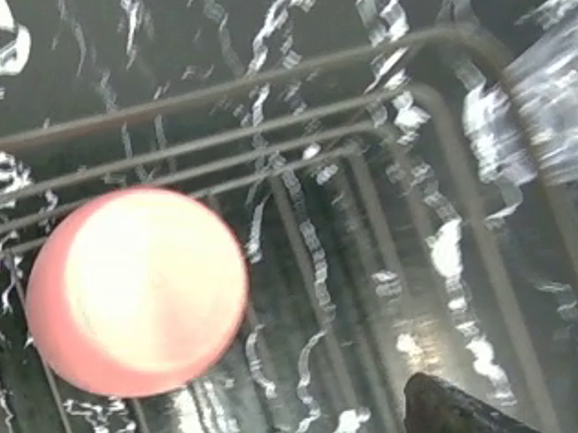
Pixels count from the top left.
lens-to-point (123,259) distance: 19 cm
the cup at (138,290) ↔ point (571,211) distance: 28 cm
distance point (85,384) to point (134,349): 6 cm
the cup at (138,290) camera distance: 19 cm
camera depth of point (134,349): 19 cm
